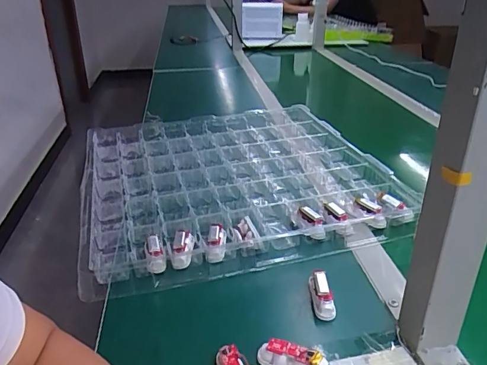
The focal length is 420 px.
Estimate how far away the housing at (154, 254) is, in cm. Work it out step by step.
Edge pixels: (153, 234), (157, 274)
Physical size ≈ 4.8 cm
Apparent size = √((157 - 153)² + (274 - 234)²) = 40 px
Depth = focal length × physical size / apparent size = 420 × 4.8 / 40 = 50.4 cm
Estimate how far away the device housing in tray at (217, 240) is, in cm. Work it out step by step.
Edge pixels: (217, 223), (214, 263)
Physical size ≈ 5.1 cm
Apparent size = √((217 - 214)² + (263 - 223)²) = 40 px
Depth = focal length × physical size / apparent size = 420 × 5.1 / 40 = 53.5 cm
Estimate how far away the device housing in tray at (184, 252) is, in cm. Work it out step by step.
Edge pixels: (186, 230), (178, 270)
Physical size ≈ 5.1 cm
Apparent size = √((186 - 178)² + (270 - 230)²) = 41 px
Depth = focal length × physical size / apparent size = 420 × 5.1 / 41 = 52.2 cm
